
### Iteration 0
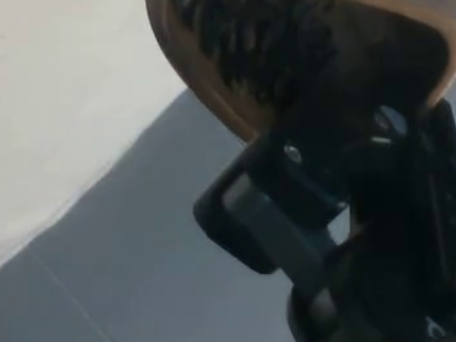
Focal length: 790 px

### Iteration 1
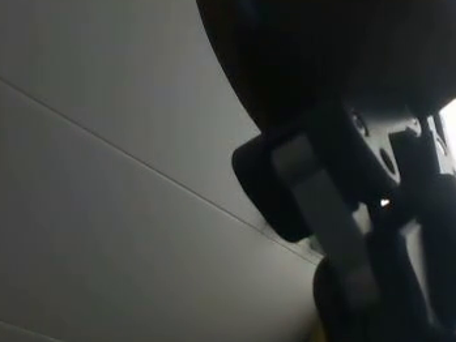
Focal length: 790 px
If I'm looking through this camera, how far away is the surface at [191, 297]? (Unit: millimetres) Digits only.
1786
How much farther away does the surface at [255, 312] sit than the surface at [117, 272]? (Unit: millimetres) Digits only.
260
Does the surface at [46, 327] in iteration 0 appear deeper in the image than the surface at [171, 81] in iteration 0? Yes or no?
yes
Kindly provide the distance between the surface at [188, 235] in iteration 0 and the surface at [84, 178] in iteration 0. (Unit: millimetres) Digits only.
668
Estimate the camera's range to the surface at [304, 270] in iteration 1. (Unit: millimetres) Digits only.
1977
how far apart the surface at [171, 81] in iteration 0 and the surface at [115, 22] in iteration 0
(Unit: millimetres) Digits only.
154
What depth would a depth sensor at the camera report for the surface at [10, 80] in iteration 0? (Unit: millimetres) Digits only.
532
